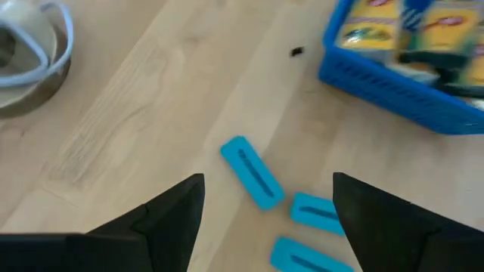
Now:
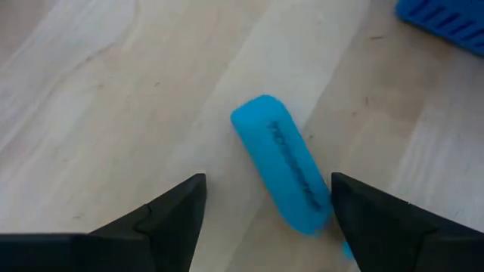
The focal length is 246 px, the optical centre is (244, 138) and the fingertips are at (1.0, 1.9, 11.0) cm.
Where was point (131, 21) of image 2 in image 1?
[156, 90]
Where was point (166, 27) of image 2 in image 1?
[179, 94]
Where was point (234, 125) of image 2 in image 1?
[222, 154]
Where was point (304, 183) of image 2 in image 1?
[263, 183]
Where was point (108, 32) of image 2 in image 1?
[144, 96]
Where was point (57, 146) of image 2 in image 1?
[117, 168]
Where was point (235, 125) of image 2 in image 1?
[222, 154]
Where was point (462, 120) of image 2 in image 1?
[361, 139]
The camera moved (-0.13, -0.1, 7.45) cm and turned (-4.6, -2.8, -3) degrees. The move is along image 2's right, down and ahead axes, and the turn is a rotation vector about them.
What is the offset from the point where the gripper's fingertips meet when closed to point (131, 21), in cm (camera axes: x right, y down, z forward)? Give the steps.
Same point in image 1: (156, 90)
Lens distortion: small
Without the rotation = (156, 90) rotated by (4.6, 2.8, 3) degrees = (171, 66)
Parallax in y = 66 - 21 = 45 px
Pixels from centre = 66 - 138 = -72 px
Depth = (focal length × move down - pixels from centre × move ahead) / parallax = (246 × (-0.1) - (-72) × 7.45) / 45 = (-24.6 - (-536.4)) / 45 = 511.8 / 45 = 11.4 cm
Right of the camera = (x - centre x) × depth / focal length = (131 - 244) × 11.4 / 246 = -5.2 cm
Down from the camera = (y - centre y) × depth / focal length = (21 - 138) × 11.4 / 246 = -5.4 cm
From the fingertips = (right, down, depth) - fingertips = (-5.2, -5.4, 11.4) - (1.0, 1.9, 11.0) = (-6.2, -7.3, 0.4) cm
Between the fingers? no
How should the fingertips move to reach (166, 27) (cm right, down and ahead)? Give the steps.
Same point in image 1: (179, 94)
Lens distortion: small
Without the rotation = (179, 94) rotated by (4.6, 2.8, 3) degrees = (194, 71)
Parallax in y = 71 - 27 = 44 px
Pixels from centre = 71 - 138 = -67 px
Depth = (focal length × move down - pixels from centre × move ahead) / parallax = (246 × (-0.1) - (-67) × 7.45) / 44 = (-24.6 - (-499.15)) / 44 = 474.55 / 44 = 10.8 cm
Right of the camera = (x - centre x) × depth / focal length = (166 - 244) × 10.8 / 246 = -3.4 cm
Down from the camera = (y - centre y) × depth / focal length = (27 - 138) × 10.8 / 246 = -4.9 cm
From the fingertips = (right, down, depth) - fingertips = (-3.4, -4.9, 10.8) - (1.0, 1.9, 11.0) = (-4.4, -6.8, -0.2) cm
Between the fingers? no
